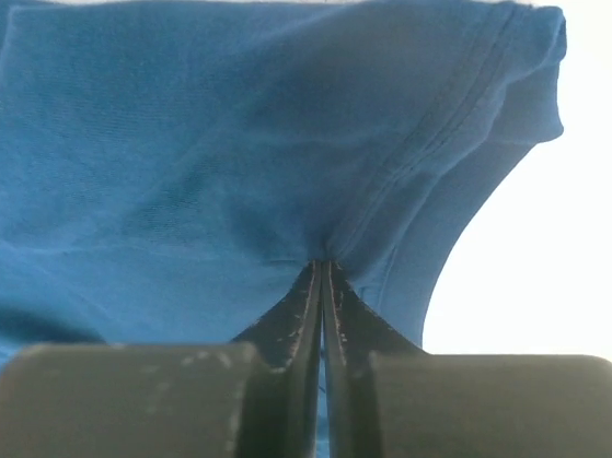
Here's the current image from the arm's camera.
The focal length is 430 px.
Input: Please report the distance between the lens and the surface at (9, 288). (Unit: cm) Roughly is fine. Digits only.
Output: 19
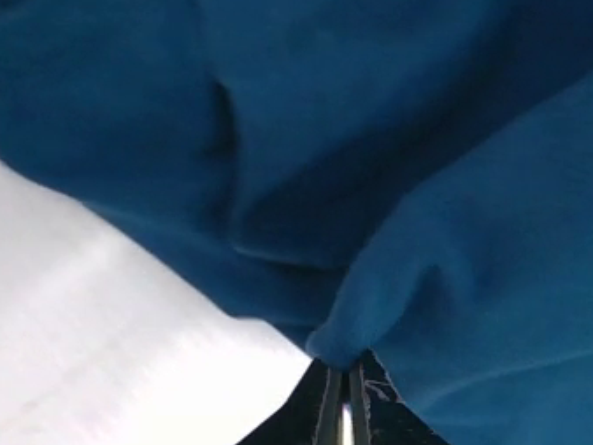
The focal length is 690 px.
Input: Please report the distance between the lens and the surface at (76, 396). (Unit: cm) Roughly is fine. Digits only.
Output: 22
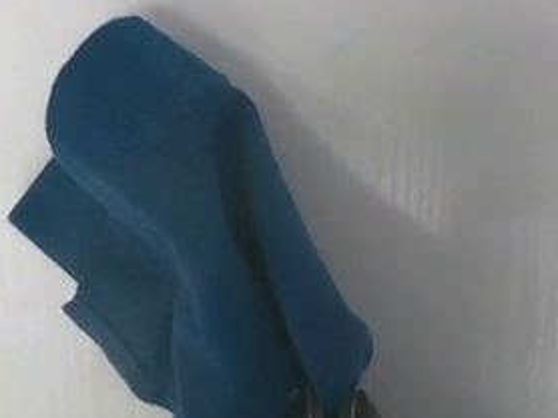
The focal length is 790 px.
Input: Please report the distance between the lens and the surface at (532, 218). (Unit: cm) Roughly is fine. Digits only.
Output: 16
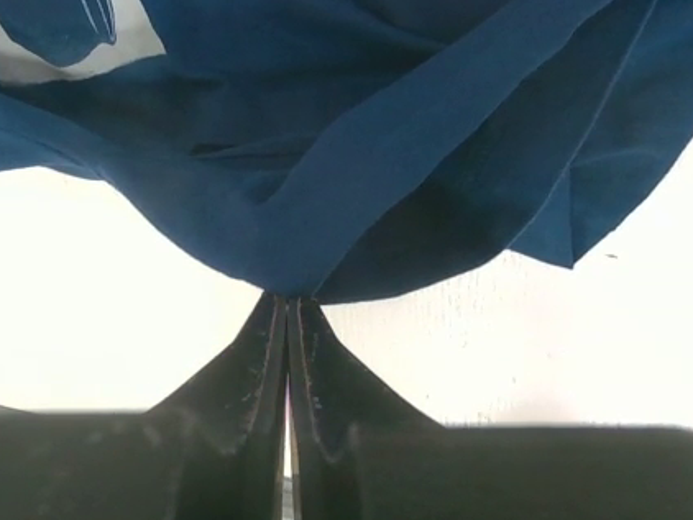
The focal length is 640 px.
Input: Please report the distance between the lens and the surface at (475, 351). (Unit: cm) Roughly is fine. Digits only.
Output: 34
